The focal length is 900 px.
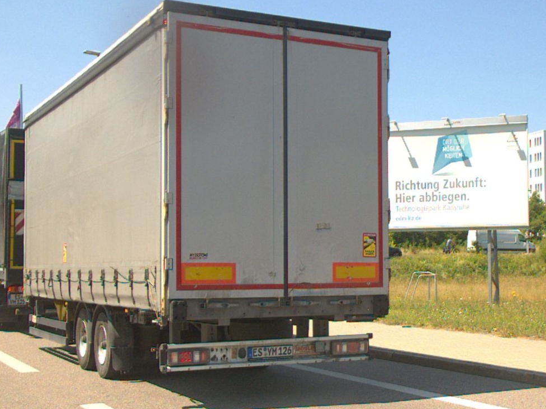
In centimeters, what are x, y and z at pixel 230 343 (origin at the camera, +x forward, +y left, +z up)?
(1064, 50, -157)

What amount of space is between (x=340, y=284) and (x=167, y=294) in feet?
5.59

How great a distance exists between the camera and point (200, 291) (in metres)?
8.30

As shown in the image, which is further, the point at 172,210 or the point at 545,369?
the point at 545,369

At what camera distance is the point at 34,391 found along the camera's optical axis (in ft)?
33.6

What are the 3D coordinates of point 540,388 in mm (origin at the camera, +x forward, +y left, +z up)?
(9797, -2969, -1953)

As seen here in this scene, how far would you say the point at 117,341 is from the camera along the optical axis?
10.9m

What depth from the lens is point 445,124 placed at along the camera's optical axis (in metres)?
34.7

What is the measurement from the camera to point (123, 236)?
10159 mm

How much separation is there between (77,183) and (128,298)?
105 inches

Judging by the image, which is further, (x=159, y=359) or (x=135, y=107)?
(x=159, y=359)

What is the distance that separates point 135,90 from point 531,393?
5.20 meters

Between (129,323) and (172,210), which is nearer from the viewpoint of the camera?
(172,210)

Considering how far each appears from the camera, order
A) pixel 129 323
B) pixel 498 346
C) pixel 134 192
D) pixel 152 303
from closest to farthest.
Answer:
pixel 152 303, pixel 134 192, pixel 129 323, pixel 498 346

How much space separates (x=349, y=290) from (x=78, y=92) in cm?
491

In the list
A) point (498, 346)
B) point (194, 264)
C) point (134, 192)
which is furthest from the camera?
point (498, 346)

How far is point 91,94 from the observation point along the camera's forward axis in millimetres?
11389

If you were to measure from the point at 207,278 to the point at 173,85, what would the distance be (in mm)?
1724

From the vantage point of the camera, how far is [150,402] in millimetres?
9277

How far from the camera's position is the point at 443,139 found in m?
34.8

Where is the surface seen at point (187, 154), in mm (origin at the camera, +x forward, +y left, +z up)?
(8365, 781, 436)

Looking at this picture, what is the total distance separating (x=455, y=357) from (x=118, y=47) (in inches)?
231

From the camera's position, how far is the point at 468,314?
17.1m
